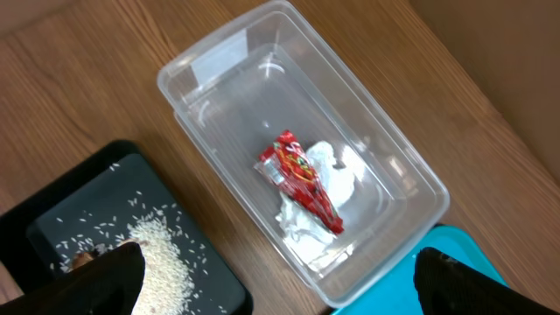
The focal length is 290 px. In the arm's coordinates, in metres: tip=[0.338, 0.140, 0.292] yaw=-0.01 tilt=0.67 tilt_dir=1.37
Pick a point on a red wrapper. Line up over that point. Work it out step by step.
Red wrapper: at (284, 166)
Where the gripper would land: (246, 224)
Error right in the image ≈ 0.041 m
Error up in the image ≈ 0.070 m
Image right, in the arm's axes = (cos(yaw), sin(yaw)) = (cos(-0.01), sin(-0.01)) = (1.000, -0.010)
Image up, in the arm's axes = (-sin(yaw), cos(yaw)) = (0.010, 1.000)
Move = error right × image right + error up × image up = 0.041 × (1.000, -0.010) + 0.070 × (0.010, 1.000) = (0.042, 0.070) m
New position = tip + move = (0.338, 0.140) + (0.042, 0.070) = (0.380, 0.210) m
Distance to move = √(0.042² + 0.070²) = 0.082 m
Lined up already (within 0.02 m)? 0.082 ≥ 0.02, so no
